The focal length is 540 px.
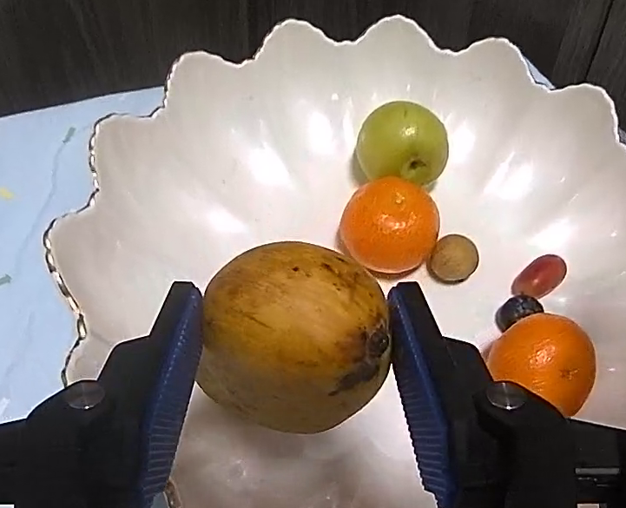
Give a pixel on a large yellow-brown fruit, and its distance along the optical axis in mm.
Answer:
(297, 338), 97 mm

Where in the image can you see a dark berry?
[518, 312]

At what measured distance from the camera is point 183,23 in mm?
511

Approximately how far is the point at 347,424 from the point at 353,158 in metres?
0.146

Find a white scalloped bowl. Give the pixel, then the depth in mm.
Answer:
[214, 134], 262 mm

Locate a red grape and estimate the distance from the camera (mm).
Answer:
[540,274], 240 mm

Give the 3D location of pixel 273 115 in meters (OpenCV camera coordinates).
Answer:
(-0.021, -0.074, 0.279)

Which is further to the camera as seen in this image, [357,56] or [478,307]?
[357,56]

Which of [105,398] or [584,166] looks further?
[584,166]

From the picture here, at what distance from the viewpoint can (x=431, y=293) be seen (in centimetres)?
24.9

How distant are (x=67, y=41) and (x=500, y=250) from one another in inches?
15.34

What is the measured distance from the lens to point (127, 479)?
6.7cm

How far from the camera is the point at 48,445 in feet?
0.221

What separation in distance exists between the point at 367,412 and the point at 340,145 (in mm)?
147

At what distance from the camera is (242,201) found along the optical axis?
270 millimetres

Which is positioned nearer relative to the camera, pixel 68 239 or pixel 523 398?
pixel 523 398

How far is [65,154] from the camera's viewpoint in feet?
0.971

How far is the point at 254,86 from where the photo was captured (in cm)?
27.1

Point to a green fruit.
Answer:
(401, 142)

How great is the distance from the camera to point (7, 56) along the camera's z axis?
0.363 m

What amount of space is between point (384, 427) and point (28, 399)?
0.153 m

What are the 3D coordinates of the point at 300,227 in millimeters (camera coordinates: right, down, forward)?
(-6, -14, 270)

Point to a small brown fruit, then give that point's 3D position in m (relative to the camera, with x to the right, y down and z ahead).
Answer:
(453,260), at (0.065, 0.004, 0.241)
